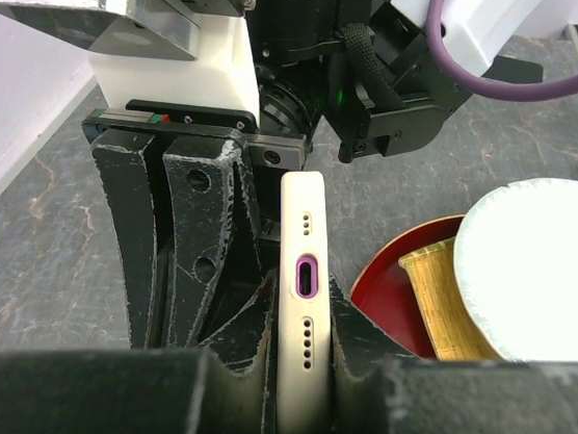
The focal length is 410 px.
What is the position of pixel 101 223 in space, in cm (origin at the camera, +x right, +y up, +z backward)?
(-20.1, -0.7, -44.6)

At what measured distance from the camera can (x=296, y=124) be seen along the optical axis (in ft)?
0.656

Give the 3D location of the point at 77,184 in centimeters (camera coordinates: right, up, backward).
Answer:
(-24.5, 3.7, -48.4)

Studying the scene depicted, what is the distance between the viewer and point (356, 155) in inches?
9.27

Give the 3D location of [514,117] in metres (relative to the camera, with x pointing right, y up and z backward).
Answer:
(0.302, 0.134, -0.533)

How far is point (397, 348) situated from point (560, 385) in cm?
5.1

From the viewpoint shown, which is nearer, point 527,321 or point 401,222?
point 527,321

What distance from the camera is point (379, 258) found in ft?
1.235

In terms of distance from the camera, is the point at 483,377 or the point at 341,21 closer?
the point at 483,377

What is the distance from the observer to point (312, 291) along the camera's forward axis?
0.310ft

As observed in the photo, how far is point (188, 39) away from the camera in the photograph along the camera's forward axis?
12.2 cm

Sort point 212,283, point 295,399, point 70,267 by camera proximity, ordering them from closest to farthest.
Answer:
point 295,399, point 212,283, point 70,267

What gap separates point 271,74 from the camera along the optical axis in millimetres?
199

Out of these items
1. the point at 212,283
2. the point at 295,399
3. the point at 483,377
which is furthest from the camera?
the point at 212,283

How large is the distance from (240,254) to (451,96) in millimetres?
157

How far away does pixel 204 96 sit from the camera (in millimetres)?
142

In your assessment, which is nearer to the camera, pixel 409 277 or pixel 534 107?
pixel 409 277

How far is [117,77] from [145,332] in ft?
0.301

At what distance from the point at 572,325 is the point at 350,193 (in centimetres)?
24.4

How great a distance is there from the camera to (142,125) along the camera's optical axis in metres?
0.140

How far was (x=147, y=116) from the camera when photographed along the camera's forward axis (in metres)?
0.146

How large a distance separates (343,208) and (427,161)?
128 millimetres

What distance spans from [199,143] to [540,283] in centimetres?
33.6
